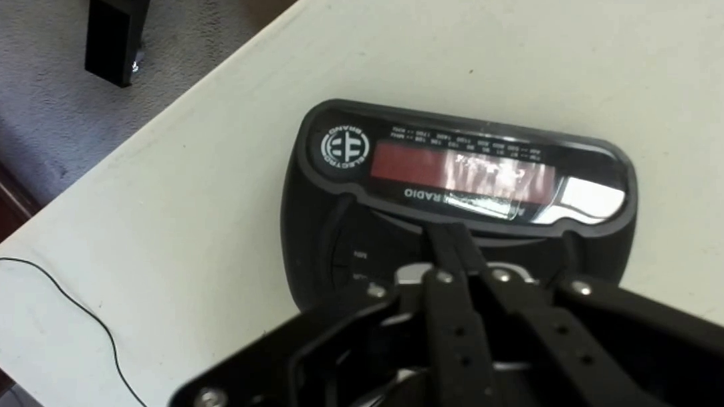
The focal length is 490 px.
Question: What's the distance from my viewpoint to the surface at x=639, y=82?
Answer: 7.6in.

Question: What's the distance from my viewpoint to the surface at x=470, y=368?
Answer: 3.4in.

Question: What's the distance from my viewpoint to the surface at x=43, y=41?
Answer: 36.0in.

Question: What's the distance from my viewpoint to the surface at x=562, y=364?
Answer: 3.4in.

